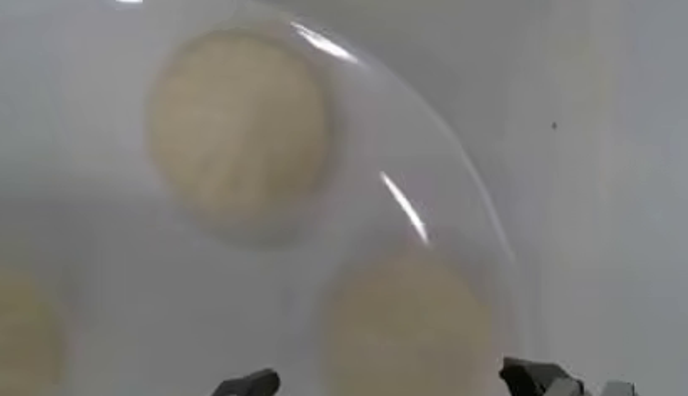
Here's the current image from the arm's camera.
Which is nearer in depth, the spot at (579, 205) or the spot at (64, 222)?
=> the spot at (64, 222)
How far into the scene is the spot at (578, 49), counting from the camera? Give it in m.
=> about 0.335 m
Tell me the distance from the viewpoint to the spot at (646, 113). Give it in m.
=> about 0.341 m
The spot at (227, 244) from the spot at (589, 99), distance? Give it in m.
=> about 0.229 m
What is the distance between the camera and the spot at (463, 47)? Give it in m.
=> about 0.314 m
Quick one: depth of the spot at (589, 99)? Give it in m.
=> about 0.331 m
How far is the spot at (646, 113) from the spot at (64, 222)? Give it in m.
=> about 0.330 m
